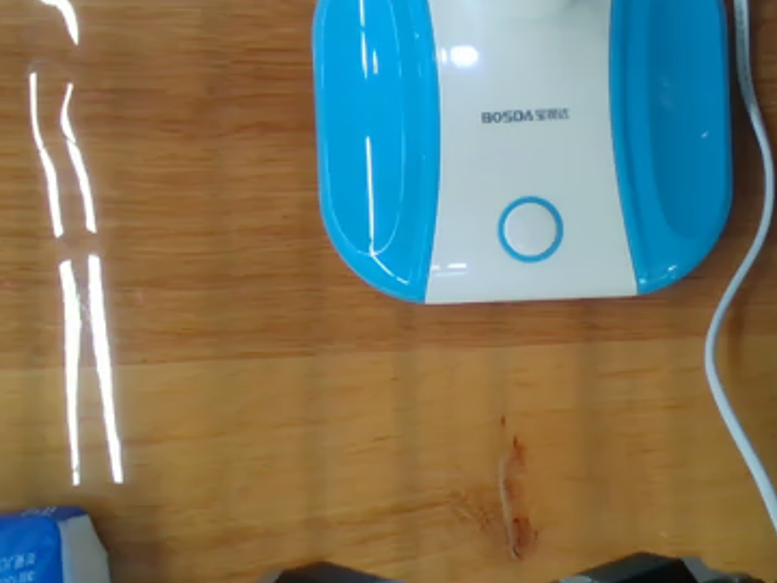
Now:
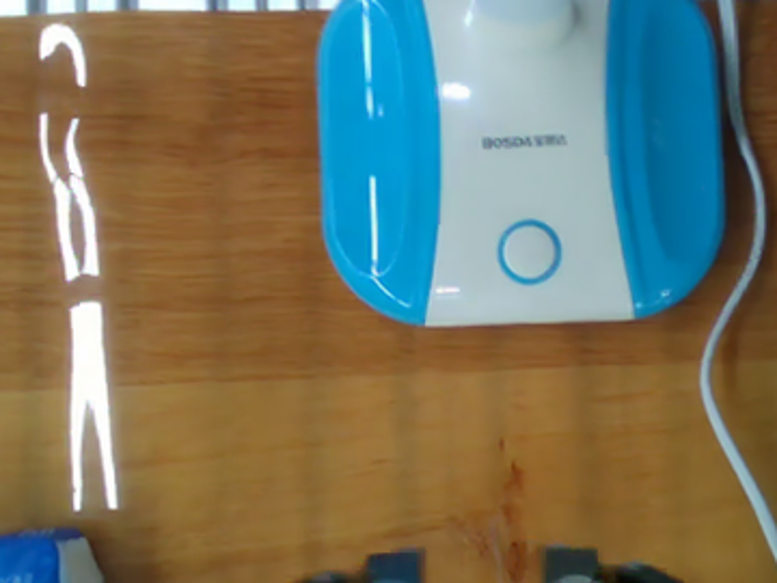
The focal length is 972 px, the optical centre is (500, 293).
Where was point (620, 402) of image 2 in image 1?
[624, 379]
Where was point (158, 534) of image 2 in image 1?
[162, 511]
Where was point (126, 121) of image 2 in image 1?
[120, 96]
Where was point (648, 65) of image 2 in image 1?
[654, 34]
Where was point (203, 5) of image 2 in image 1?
out of view
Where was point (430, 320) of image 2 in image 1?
[429, 297]
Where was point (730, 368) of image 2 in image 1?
[736, 343]
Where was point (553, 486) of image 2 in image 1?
[556, 463]
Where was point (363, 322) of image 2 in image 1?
[364, 299]
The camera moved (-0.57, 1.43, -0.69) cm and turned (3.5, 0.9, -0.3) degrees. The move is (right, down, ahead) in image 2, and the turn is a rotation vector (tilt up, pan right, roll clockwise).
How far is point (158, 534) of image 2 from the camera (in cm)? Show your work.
Match in image 1: (162, 511)
Lens distortion: small
Corrected for the turn = (162, 511) rotated by (-3.5, -0.9, 0.3) degrees = (138, 574)
Parallax in y = 574 - 534 = 40 px
Pixels from centre = 574 - 293 = 281 px
Depth = (focal length * move down - pixels from centre * move ahead) / parallax = (972 * 1.43 - 281 * (-0.69)) / 40 = (1389.96 - (-193.89)) / 40 = 1583.85 / 40 = 39.6 cm
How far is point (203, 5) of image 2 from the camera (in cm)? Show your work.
Match in image 1: out of view, so can't triangulate
Depth ≈ 42.3 cm
